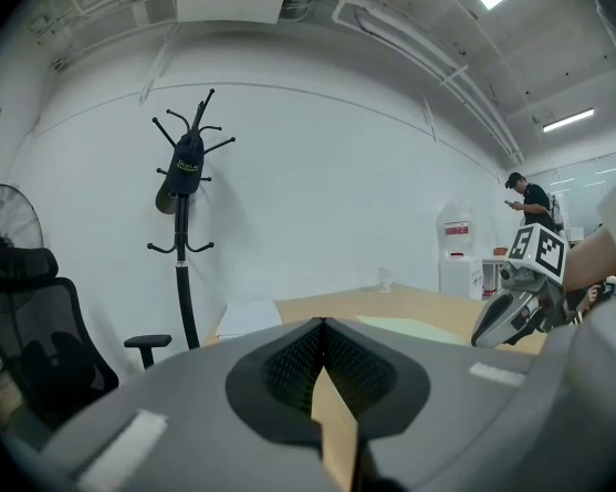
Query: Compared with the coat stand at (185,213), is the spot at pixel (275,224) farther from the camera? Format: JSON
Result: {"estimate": true}
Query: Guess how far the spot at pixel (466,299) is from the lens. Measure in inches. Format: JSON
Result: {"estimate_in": 20.6}
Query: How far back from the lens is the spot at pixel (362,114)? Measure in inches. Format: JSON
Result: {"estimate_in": 40.2}
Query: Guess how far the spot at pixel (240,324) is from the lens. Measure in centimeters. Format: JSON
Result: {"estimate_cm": 52.1}
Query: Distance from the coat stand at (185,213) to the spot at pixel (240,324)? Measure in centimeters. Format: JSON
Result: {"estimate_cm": 46.4}
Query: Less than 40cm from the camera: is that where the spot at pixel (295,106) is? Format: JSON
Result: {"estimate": false}
